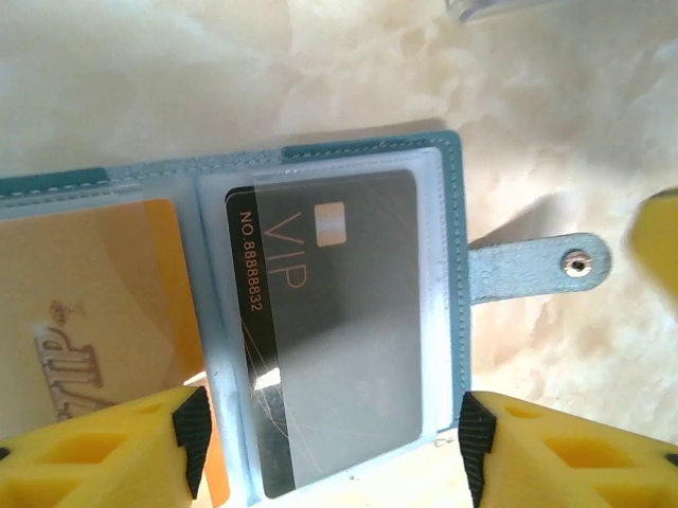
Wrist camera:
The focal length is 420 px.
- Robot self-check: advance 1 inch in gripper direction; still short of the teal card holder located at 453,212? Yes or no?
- yes
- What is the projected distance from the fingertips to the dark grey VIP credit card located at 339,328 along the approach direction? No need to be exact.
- roughly 1 inch
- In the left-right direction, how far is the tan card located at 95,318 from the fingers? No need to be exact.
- left: 2 inches
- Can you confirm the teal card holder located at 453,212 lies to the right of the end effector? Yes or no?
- yes
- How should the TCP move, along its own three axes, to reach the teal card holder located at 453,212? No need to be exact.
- right: 1 inch, up: 1 inch and forward: 2 inches
